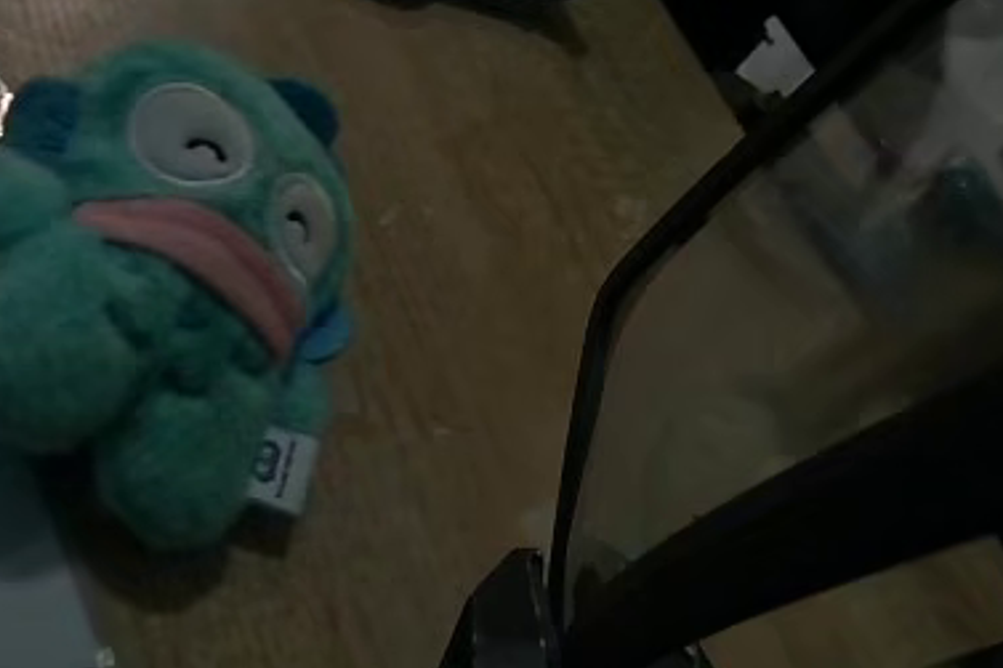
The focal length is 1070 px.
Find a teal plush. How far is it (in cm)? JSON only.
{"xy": [158, 286], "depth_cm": 18.8}
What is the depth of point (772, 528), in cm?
6.8
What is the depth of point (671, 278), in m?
0.13
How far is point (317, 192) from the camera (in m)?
0.22
